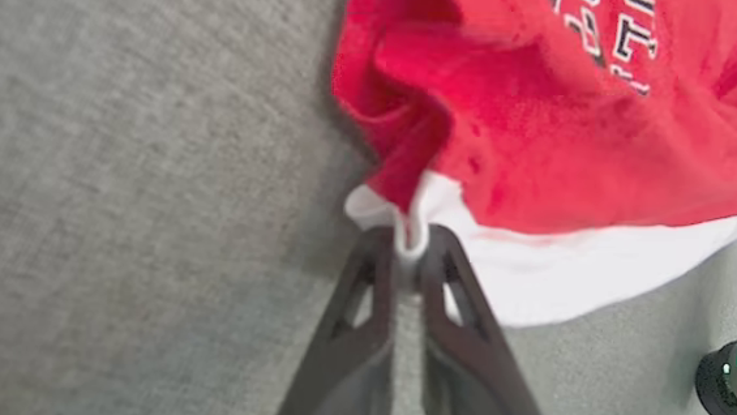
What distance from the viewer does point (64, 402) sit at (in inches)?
3.42

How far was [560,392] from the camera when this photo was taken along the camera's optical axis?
20.7 cm

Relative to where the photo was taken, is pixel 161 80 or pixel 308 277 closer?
pixel 161 80

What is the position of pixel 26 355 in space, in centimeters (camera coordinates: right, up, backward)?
(-4.3, -1.9, -8.1)

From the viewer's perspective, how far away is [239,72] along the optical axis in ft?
0.29

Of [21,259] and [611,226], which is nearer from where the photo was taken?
[21,259]

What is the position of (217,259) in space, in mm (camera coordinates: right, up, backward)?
(-22, -8, -95)

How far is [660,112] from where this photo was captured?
0.15m

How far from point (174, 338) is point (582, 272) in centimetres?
10.7

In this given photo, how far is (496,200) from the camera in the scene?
0.13 metres

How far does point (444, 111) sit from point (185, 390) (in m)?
0.06

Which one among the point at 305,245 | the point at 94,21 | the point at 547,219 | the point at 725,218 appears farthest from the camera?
the point at 725,218

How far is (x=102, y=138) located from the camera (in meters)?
0.08

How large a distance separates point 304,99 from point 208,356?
0.141 ft

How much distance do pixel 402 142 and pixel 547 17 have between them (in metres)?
0.03

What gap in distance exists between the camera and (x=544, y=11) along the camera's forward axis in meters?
0.11

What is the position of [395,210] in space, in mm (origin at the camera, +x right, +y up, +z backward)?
(5, -1, -108)

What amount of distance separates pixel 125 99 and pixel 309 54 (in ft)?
0.10

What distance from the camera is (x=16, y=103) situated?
7.0 cm

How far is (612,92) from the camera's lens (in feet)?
0.42

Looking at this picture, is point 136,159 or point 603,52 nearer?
point 136,159

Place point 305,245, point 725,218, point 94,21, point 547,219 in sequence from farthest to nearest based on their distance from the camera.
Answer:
point 725,218 → point 547,219 → point 305,245 → point 94,21

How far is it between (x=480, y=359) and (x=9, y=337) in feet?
0.19
